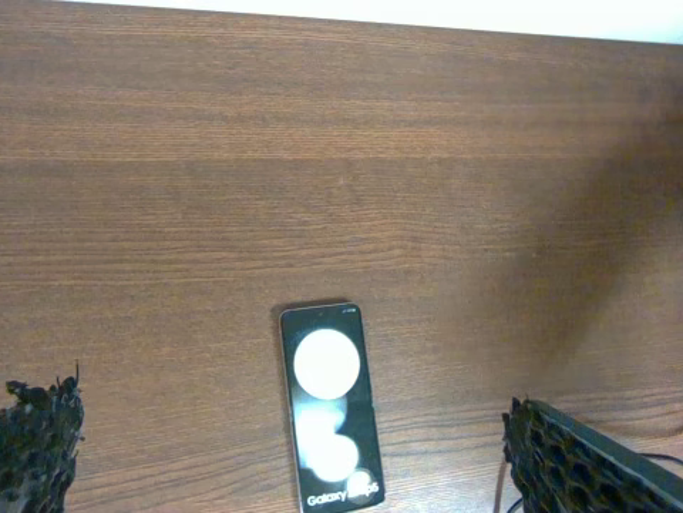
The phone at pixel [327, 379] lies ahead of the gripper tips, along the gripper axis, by 22.9 cm.
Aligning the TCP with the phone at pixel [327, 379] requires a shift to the right.
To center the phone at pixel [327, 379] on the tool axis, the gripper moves 2.1 cm to the right and 18.7 cm down.
